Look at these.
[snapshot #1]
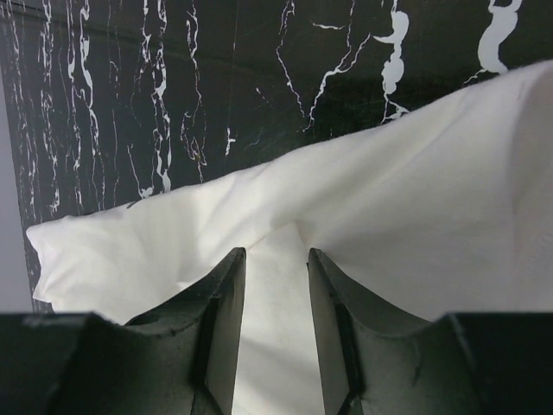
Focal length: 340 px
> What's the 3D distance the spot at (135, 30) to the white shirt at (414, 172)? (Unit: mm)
Best guess: 239 millimeters.
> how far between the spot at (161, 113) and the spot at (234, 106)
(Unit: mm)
Around 80 millimeters.
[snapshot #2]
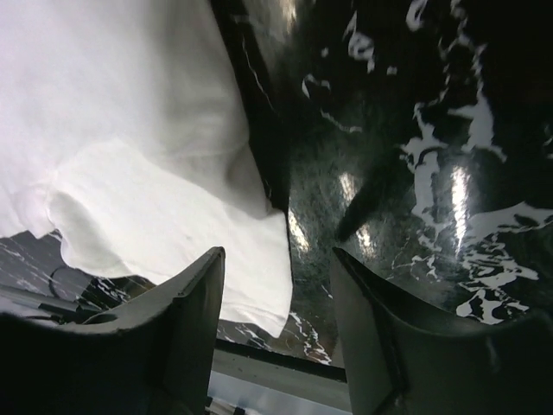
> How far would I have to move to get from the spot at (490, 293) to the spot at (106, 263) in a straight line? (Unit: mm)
roughly 246 millimeters
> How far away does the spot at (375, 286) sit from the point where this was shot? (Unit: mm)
That's 99 millimeters.
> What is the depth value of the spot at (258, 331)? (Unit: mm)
Depth: 298 millimeters.
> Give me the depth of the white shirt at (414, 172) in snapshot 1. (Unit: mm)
I'd say 112 millimeters.
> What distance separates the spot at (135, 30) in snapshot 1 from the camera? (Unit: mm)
Roughly 250 millimeters from the viewpoint.
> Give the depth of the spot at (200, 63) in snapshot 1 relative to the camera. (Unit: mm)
Looks like 204 millimeters.
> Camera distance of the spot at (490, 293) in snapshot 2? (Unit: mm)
Looks like 144 millimeters.
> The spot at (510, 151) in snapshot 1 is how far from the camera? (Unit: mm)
Maybe 94 millimeters.
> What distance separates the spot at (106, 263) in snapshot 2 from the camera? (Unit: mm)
About 252 millimeters from the camera.
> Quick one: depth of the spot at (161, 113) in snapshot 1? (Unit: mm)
It's about 243 millimeters away.
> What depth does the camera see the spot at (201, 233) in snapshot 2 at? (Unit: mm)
187 millimeters.
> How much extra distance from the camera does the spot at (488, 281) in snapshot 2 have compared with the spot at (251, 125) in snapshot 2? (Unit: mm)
Approximately 22 millimeters.
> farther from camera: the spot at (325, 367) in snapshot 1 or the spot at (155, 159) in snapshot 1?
That would be the spot at (155, 159) in snapshot 1.
